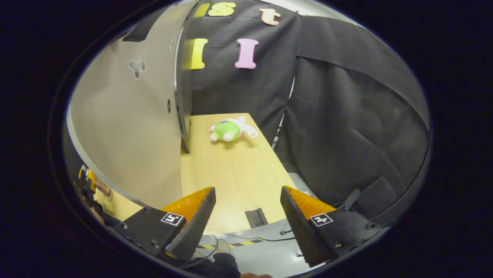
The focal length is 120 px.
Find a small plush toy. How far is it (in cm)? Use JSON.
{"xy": [228, 129], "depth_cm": 55.3}
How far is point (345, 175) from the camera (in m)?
0.626
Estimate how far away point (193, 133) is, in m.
0.649
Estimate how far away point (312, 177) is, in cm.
88.9
